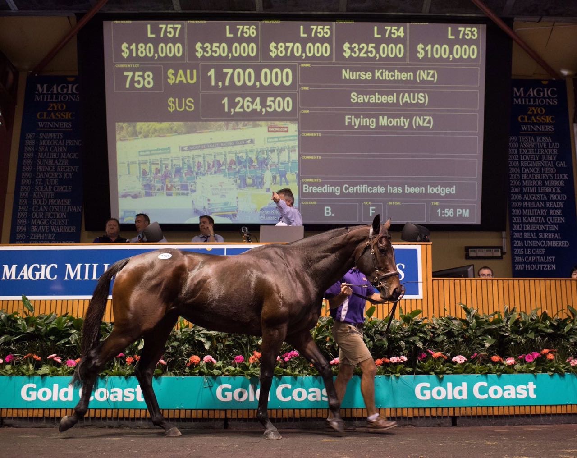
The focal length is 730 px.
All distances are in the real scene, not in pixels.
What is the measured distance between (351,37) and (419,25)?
1.25 metres

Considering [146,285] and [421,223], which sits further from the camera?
[421,223]

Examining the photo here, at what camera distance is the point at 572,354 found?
7.61m

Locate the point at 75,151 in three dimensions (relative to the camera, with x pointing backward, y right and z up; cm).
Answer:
(-1453, -424, 154)

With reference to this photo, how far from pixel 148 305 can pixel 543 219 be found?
1025 cm

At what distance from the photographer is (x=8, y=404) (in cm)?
712

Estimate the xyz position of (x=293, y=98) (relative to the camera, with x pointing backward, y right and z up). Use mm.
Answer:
(-13125, 85, 2356)

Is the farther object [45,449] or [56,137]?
[56,137]

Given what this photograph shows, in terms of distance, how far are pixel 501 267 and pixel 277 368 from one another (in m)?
8.40

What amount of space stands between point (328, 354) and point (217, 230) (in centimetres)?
600

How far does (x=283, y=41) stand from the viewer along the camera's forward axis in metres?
13.1

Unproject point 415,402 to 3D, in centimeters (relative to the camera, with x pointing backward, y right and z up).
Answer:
(-718, 125, -171)

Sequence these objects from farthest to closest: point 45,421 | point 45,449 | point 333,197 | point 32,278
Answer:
1. point 333,197
2. point 32,278
3. point 45,421
4. point 45,449

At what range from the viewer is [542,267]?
14.2m

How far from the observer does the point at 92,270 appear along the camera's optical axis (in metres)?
8.44

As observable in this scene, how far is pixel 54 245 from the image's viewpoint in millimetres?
8531

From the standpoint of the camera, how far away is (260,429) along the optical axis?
6.88m

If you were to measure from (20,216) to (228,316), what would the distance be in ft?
30.9

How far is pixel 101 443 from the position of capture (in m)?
5.83

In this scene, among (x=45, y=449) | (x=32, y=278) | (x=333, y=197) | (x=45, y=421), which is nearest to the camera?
(x=45, y=449)

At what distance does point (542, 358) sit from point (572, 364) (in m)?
0.30

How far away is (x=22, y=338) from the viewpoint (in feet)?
25.1

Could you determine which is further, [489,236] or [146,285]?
[489,236]
